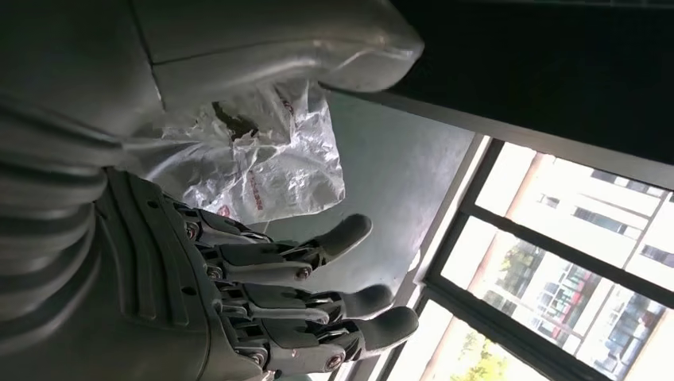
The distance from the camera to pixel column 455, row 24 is 19.8 cm.
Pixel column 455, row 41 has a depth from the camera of 19.8 cm.
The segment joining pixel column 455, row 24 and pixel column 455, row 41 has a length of 1.1 cm.
